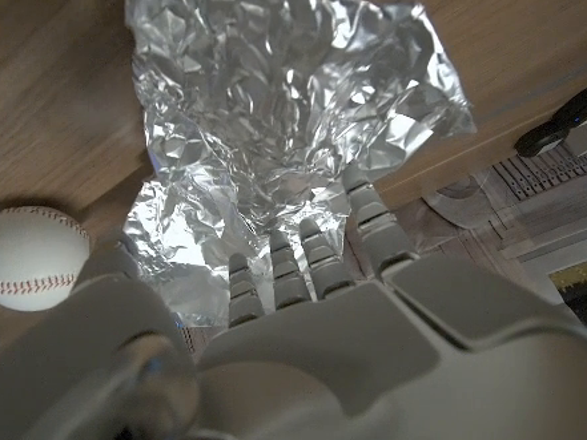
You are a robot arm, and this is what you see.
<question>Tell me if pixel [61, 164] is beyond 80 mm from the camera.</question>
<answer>yes</answer>
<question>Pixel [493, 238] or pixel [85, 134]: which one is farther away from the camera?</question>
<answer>That's pixel [493, 238].</answer>
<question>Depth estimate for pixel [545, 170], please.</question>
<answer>Approximately 619 mm.</answer>
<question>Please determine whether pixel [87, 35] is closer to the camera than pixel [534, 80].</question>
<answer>yes</answer>
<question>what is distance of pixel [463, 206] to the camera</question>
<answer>I'd say 638 mm.</answer>
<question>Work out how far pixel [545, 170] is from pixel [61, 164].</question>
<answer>About 752 mm apart.</answer>
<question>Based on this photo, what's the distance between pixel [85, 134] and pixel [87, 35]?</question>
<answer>I get 62 mm.</answer>
